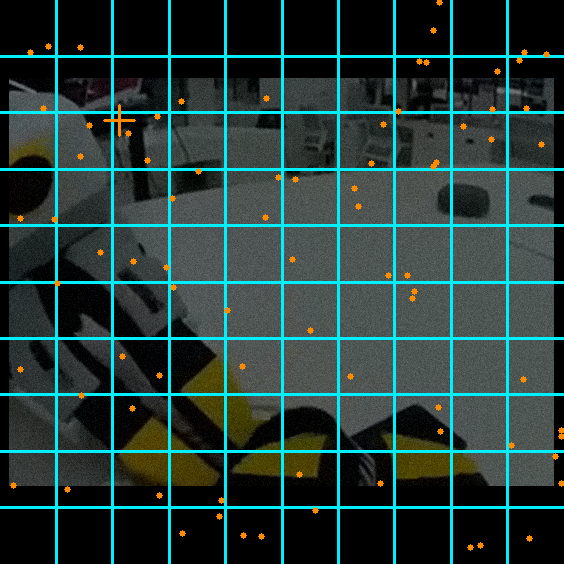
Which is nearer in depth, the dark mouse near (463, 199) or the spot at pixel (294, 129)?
The dark mouse near (463, 199).
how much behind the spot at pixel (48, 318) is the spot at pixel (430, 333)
Around 9.3cm.
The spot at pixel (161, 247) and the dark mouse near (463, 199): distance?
Around 37.9cm.
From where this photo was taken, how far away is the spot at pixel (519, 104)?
Around 417.8cm.
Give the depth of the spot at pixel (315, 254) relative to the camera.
Around 36.3cm.
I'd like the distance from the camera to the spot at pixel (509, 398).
Around 16.6cm.
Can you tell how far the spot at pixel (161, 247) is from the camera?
Around 39.8cm.
